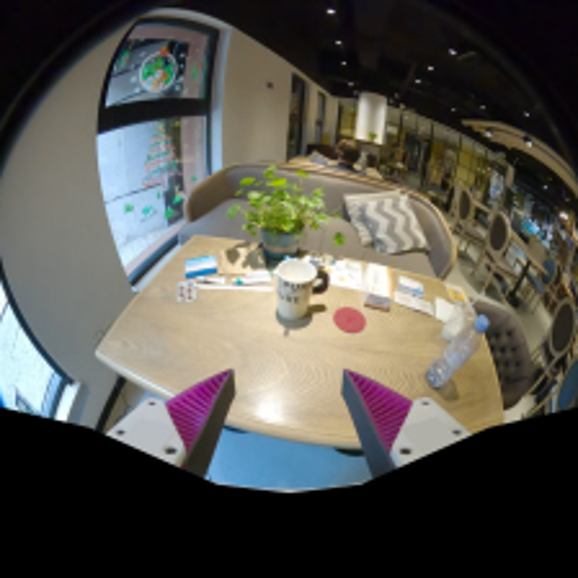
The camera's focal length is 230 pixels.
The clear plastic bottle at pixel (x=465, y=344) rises 17.5 cm from the table.
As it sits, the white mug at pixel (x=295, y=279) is 13.1 cm tall.
